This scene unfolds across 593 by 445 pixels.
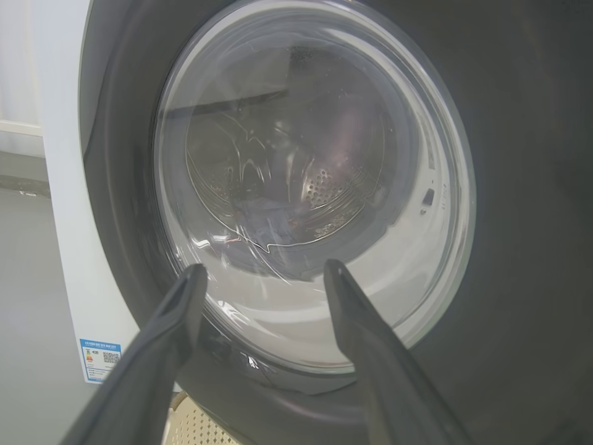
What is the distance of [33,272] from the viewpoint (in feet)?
2.423

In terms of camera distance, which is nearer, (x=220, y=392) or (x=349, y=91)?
(x=220, y=392)

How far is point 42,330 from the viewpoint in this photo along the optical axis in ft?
1.959

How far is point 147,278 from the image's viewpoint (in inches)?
14.41

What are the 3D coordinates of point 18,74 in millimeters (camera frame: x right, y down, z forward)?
(-950, -512, 952)

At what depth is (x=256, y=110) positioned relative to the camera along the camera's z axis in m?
0.357

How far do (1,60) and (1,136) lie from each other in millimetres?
325

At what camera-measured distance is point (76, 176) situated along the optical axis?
346 mm

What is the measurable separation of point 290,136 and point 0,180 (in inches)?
49.80

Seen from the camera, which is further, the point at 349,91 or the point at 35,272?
the point at 35,272

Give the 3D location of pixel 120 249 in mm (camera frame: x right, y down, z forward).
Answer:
(-218, 34, 357)

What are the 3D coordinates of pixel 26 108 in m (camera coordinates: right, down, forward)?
(-0.972, -0.415, 1.005)

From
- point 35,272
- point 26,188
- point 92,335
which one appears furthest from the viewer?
point 26,188

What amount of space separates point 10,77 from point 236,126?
115.5 cm

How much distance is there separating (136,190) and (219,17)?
0.202m

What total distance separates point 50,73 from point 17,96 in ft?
3.404

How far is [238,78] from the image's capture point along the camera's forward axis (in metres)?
0.340

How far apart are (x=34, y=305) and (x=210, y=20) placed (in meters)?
0.760

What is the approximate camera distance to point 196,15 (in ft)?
0.911

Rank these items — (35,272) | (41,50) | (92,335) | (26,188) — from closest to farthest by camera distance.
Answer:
(41,50) → (92,335) → (35,272) → (26,188)

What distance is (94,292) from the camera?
41.9 centimetres

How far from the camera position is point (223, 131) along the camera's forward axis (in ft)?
1.171

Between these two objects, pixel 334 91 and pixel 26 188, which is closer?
pixel 334 91
